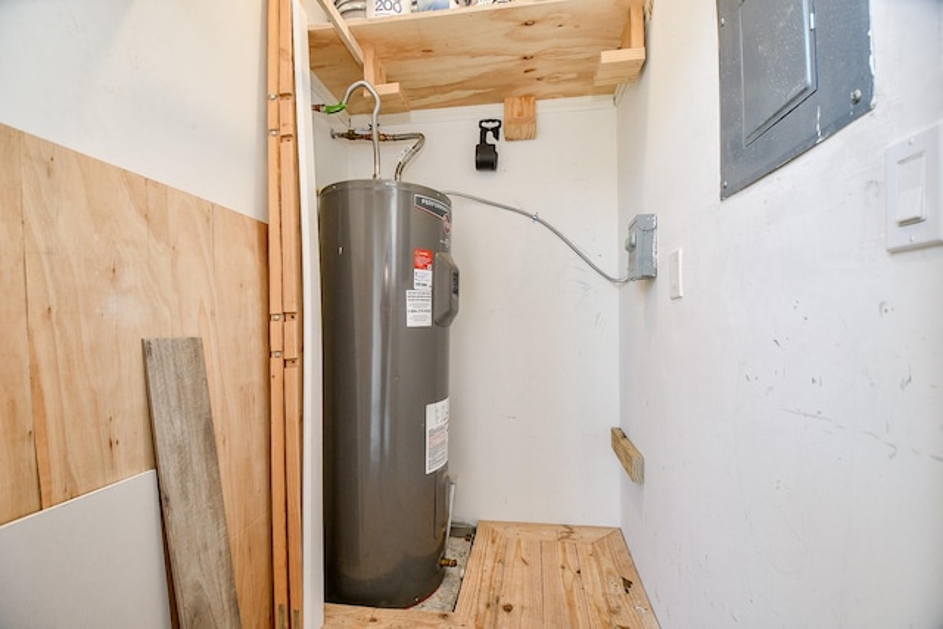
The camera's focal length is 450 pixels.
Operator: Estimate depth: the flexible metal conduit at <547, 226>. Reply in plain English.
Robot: 1.68 m, roughly.
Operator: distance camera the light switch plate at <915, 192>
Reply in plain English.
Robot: Depth: 0.52 m.
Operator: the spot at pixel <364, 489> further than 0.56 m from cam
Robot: yes
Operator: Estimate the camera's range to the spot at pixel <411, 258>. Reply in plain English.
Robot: It's 1.28 m away.
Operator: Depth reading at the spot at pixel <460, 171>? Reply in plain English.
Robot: I'd estimate 1.74 m.
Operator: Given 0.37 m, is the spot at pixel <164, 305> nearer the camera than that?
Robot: no
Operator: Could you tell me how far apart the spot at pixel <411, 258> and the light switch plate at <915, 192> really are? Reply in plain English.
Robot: Just about 1.02 m.
